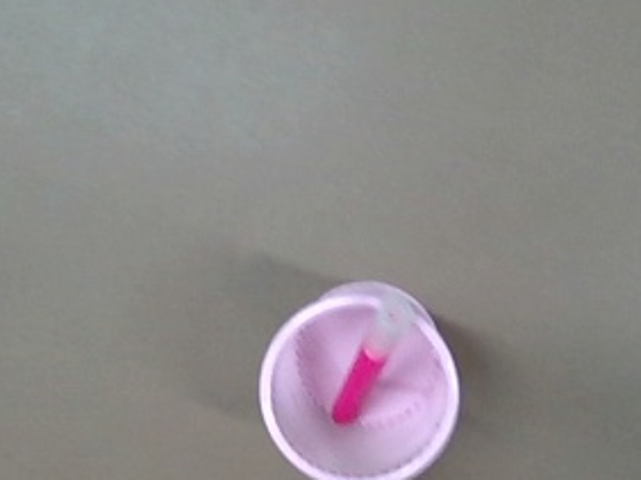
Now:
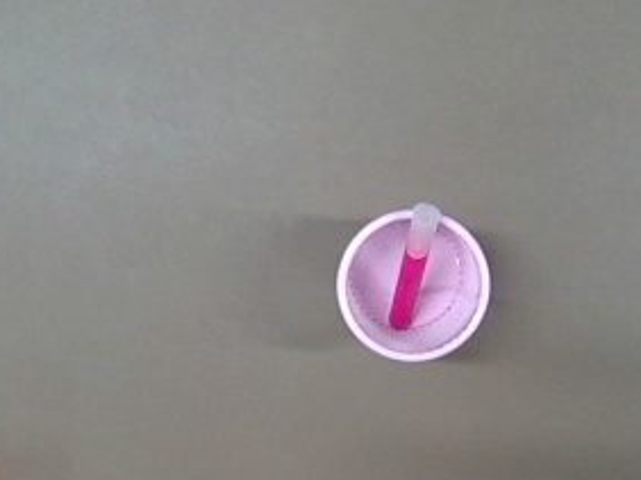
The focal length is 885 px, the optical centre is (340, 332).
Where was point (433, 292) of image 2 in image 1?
[394, 387]
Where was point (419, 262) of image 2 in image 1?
[375, 364]
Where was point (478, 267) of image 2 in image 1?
[447, 386]
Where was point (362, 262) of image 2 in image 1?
[318, 329]
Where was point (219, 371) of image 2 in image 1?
[116, 409]
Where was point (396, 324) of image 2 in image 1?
[339, 414]
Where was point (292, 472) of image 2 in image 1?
out of view
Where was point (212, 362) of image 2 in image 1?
[111, 397]
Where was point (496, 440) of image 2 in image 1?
out of view
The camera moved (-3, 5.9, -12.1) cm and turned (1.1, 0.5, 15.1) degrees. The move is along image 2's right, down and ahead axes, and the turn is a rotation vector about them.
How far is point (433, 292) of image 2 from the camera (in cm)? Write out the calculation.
Match in image 1: (394, 387)
Lens distortion: small
Corrected for the turn = (394, 387) rotated by (-1.1, -0.5, -15.1) degrees = (401, 389)
Shift in y = 389 - 292 = 97 px
Pixels from centre = 389 - 332 = 57 px
Depth = (focal length * move down - pixels from centre * move ahead) / shift = (885 * 5.9 - 57 * (-12.1)) / 97 = (5221.5 - (-689.7)) / 97 = 5911.2 / 97 = 60.9 cm
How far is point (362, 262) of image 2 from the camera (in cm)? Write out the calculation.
Match in image 1: (318, 329)
Lens distortion: small
Corrected for the turn = (318, 329) rotated by (-1.1, -0.5, -15.1) degrees = (313, 353)
Shift in y = 353 - 262 = 91 px
Pixels from centre = 353 - 332 = 21 px
Depth = (focal length * move down - pixels from centre * move ahead) / shift = (885 * 5.9 - 21 * (-12.1)) / 91 = (5221.5 - (-254.1)) / 91 = 5475.6 / 91 = 60.2 cm
